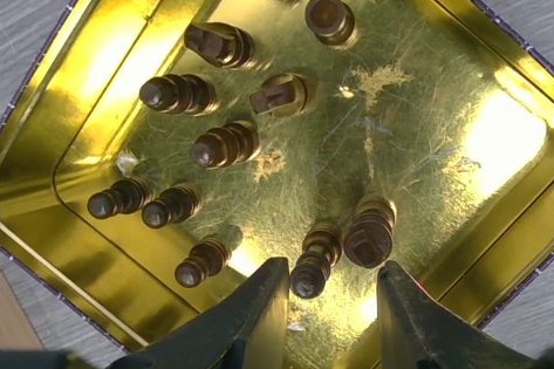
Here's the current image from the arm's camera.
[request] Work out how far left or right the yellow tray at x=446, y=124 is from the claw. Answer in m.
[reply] Right by 0.046 metres.
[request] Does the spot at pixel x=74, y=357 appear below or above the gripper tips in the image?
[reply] Below.
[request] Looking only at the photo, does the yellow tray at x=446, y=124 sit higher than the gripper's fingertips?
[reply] Yes.
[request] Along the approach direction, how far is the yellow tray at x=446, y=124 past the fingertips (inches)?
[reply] 2.9 inches.
